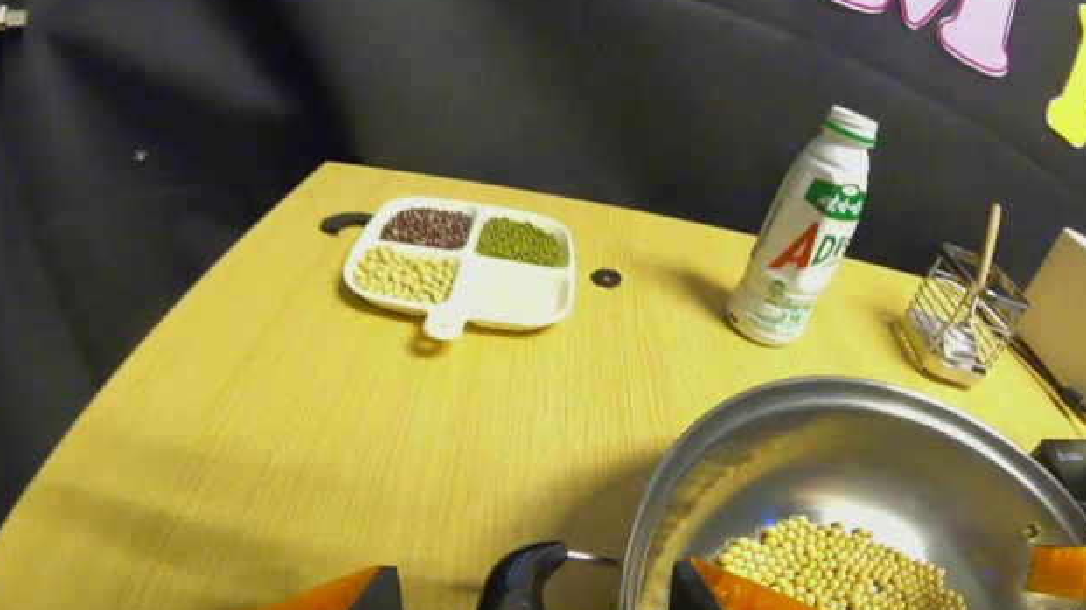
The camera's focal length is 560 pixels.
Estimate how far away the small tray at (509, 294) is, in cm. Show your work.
Physical size ≈ 16.2 cm
Edge pixels: (347, 257), (574, 285)
Apparent size = √((574 - 347)² + (285 - 257)²) = 229 px
Distance from the camera = focal length · physical size / apparent size = 560 · 16.2 / 229 = 39.6 cm
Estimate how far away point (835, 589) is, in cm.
21.9
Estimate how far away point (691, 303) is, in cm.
44.3
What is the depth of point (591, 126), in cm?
58.4
